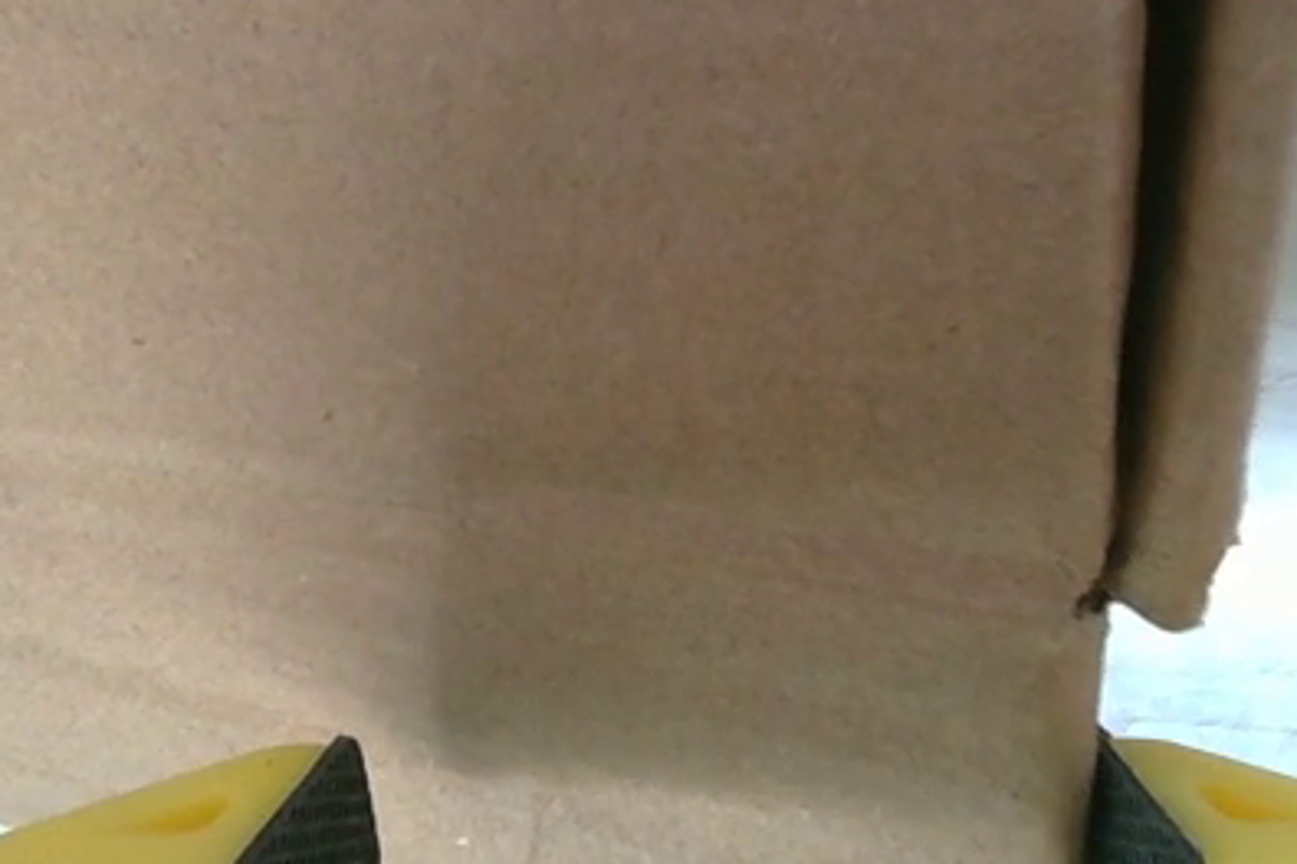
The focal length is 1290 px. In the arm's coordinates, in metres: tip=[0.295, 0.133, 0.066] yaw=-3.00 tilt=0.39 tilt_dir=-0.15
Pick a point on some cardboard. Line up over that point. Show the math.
Cardboard: at (425, 172)
Where the gripper would land: (730, 775)
Gap right in the image ~ -0.023 m
Gap up in the image ~ 0.044 m
Image right, in the arm's axes = (cos(yaw), sin(yaw)) = (cos(-3.00), sin(-3.00)) = (-0.990, -0.141)
Image up, in the arm's axes = (-sin(yaw), cos(yaw)) = (0.141, -0.990)
Move = gap right * image right + gap up * image up = -0.023 * (-0.990, -0.141) + 0.044 * (0.141, -0.990) = (0.029, -0.040) m
Goal = tip + move = (0.295, 0.133) + (0.029, -0.040) = (0.324, 0.093) m
Length of the move = sqrt(0.029**2 + (-0.040)**2) = 0.049 m
Lined up before moving (within 0.02 m)? 0.049 >= 0.02, so no
